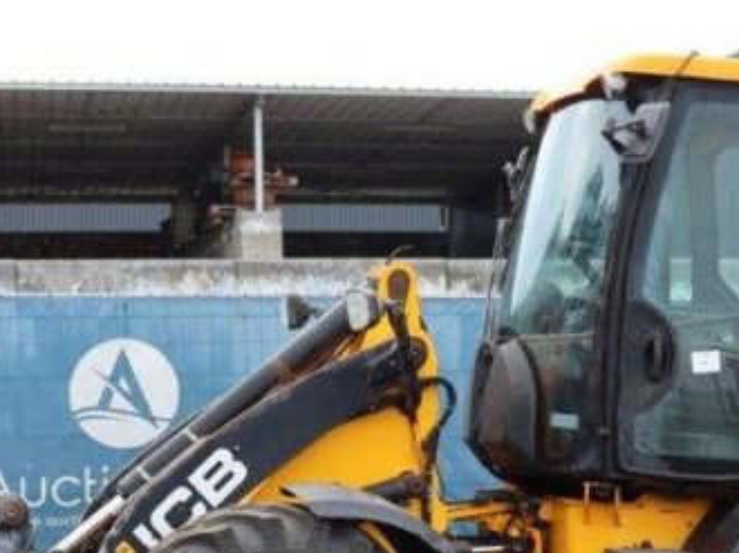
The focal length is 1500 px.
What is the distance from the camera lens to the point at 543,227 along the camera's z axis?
19.4 ft

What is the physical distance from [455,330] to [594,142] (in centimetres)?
512

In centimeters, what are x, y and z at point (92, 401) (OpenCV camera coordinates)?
(-188, 85, 1014)

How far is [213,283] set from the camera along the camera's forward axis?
15.5 metres

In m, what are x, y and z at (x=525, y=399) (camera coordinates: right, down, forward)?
(0.58, 0.46, 5.60)

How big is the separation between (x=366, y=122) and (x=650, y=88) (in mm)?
18827

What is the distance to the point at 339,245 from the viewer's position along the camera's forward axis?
31.3 meters

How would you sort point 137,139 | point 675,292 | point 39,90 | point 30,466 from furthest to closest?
point 137,139, point 39,90, point 30,466, point 675,292

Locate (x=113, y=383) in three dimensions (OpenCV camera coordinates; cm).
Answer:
(-174, 73, 1018)

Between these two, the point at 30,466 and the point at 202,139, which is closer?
the point at 30,466

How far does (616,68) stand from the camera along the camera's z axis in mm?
5494

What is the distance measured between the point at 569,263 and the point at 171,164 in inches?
876

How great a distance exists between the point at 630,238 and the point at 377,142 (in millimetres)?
20591

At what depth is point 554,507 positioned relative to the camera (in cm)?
571

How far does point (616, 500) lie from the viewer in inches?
219

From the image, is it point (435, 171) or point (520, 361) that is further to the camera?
point (435, 171)

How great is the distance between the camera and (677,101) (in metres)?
5.50

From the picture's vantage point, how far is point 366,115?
78.0 ft

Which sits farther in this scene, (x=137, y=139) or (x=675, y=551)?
(x=137, y=139)

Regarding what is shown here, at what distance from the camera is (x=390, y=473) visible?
216 inches

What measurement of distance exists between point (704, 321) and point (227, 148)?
1961 cm

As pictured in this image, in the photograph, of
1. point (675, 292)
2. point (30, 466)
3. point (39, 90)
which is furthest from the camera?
point (39, 90)

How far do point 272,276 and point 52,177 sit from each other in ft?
45.1
